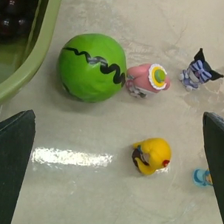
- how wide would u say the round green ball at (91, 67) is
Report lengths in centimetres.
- Approx. 7.5 centimetres
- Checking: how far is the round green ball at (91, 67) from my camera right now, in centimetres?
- Approx. 30.2 centimetres
